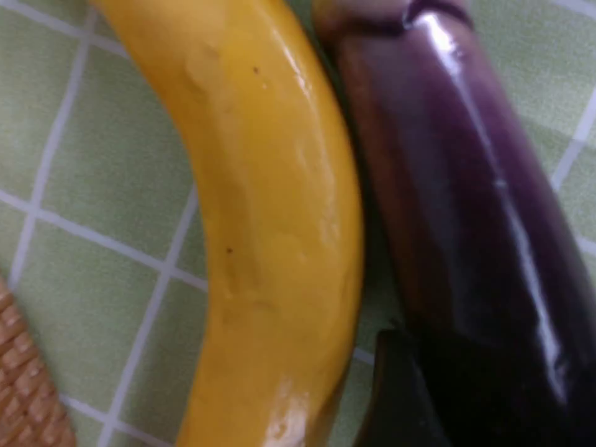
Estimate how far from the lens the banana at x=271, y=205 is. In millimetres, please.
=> roughly 100 mm
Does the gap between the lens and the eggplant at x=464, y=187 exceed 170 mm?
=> nope
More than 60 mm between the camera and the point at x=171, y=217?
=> yep
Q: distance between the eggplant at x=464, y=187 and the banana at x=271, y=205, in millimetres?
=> roughly 33 mm
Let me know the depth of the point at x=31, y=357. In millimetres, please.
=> roughly 150 mm
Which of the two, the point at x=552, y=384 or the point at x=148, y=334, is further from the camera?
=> the point at x=148, y=334
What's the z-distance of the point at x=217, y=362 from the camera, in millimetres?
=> roughly 107 mm
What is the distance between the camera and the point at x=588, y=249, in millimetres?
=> roughly 128 mm
